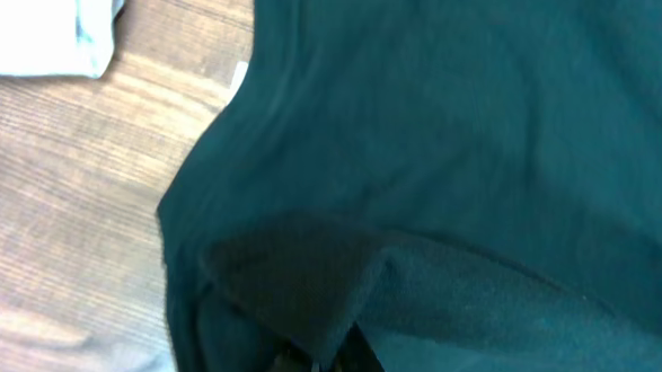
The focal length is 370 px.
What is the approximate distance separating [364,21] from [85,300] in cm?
22.9

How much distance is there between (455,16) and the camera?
220 millimetres

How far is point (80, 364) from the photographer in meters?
0.205

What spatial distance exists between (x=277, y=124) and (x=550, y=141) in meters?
0.164

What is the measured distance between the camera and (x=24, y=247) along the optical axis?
0.672ft

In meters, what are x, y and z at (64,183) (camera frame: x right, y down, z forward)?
(-0.153, -0.002, 0.207)

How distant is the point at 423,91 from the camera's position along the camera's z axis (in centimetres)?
22.0

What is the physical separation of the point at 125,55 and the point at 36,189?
92 mm

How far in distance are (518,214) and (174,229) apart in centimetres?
19.9

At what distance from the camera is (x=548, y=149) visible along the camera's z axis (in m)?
0.221

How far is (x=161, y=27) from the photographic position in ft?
0.698

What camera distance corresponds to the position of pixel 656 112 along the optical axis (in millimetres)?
222

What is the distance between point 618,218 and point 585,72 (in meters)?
0.091

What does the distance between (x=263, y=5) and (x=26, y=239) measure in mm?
192

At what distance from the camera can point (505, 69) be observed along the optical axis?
223 mm

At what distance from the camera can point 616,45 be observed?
0.221m

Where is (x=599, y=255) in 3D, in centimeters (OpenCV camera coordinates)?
(16.0, 4.1, 21.7)

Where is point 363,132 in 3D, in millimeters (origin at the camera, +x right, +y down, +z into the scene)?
(19, -31, 216)
